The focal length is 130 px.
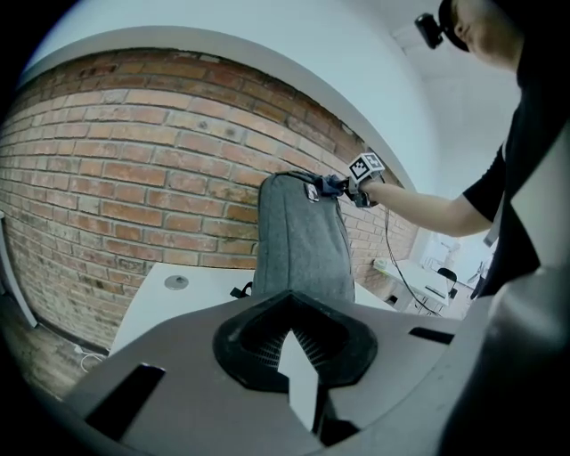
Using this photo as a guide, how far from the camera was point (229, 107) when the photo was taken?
307mm

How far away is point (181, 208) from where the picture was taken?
33.0cm

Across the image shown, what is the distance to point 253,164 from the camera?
39.3 cm

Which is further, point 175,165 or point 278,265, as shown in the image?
point 175,165

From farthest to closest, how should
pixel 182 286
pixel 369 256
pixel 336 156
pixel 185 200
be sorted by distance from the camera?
pixel 369 256 > pixel 336 156 > pixel 185 200 > pixel 182 286

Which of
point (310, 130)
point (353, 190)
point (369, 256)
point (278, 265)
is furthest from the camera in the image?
point (369, 256)

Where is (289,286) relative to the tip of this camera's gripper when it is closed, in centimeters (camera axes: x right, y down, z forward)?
(-0.3, 5.4, 11.7)

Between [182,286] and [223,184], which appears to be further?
[223,184]

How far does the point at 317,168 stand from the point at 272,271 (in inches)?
16.93

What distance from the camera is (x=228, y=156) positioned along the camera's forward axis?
0.354 m

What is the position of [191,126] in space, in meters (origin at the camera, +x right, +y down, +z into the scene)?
(-0.269, -0.285, 0.280)

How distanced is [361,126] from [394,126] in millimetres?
259

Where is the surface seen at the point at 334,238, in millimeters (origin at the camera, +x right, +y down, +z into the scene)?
(122, 31, 332)

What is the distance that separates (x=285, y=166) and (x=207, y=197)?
0.889ft

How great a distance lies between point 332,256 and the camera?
291 millimetres

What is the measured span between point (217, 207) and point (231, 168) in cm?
12.5

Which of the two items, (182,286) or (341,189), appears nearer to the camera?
(182,286)

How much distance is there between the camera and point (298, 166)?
1.518ft

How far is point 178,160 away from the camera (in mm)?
293

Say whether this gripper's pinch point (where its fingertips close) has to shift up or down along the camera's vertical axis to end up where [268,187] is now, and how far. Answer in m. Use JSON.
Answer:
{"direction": "up", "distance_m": 0.152}

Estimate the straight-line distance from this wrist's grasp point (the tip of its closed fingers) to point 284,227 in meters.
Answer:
0.177

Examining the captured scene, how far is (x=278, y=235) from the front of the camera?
266 millimetres

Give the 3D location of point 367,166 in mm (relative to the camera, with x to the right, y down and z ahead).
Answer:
(227, -170, 327)

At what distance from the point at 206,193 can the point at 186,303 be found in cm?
29.6

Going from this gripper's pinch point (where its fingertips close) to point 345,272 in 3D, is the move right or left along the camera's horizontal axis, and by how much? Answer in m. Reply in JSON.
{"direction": "right", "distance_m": 0.131}

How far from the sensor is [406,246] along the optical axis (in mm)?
1332

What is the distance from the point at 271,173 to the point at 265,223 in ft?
0.739
